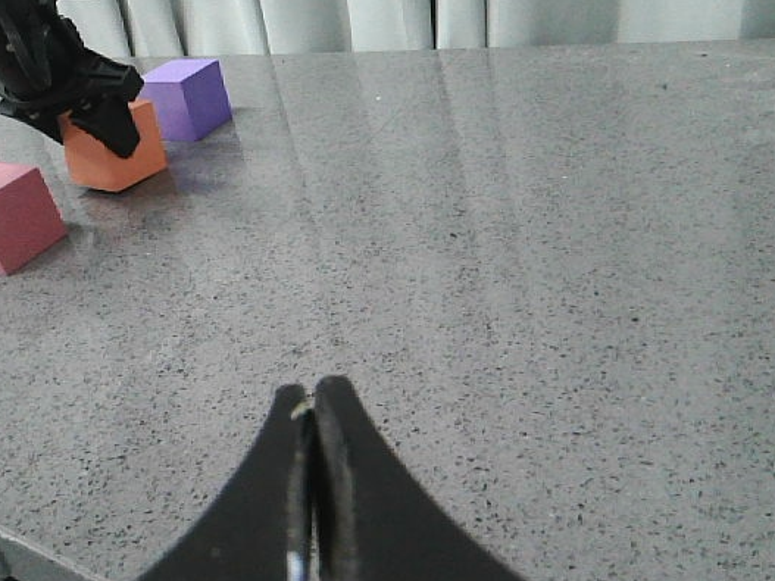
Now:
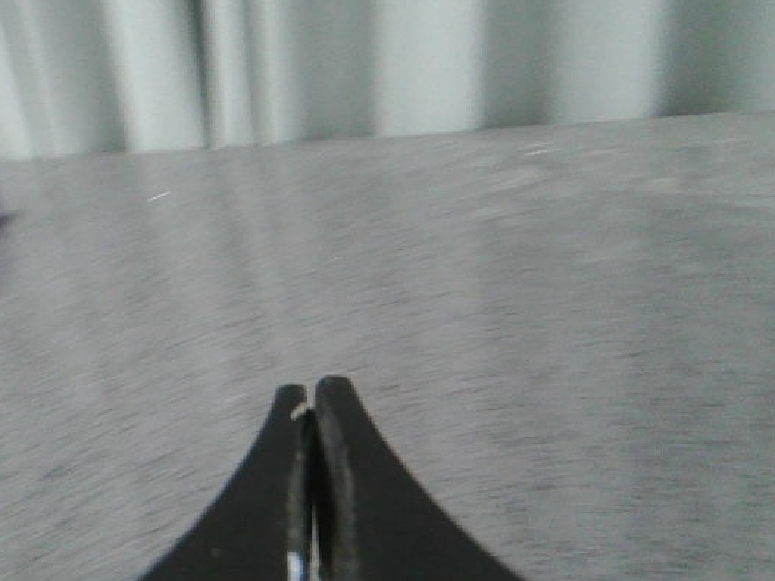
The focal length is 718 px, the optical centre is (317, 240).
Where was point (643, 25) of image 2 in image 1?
out of view
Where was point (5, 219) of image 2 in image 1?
[239, 111]
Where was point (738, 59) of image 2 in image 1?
out of view
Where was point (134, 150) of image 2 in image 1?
[356, 51]
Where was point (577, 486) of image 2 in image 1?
out of view
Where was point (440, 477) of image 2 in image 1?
[688, 418]
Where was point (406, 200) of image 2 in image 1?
[655, 116]
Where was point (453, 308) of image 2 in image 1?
[709, 241]
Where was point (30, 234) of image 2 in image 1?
[258, 128]
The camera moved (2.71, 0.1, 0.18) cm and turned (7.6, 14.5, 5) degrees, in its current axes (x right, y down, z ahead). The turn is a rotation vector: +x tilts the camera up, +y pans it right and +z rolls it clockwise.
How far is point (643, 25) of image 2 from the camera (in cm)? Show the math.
Match in image 1: out of view, so can't triangulate
Depth by eye ~ 61.1 cm
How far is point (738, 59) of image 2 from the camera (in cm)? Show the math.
Match in image 1: out of view, so can't triangulate
Depth by eye ~ 60.8 cm
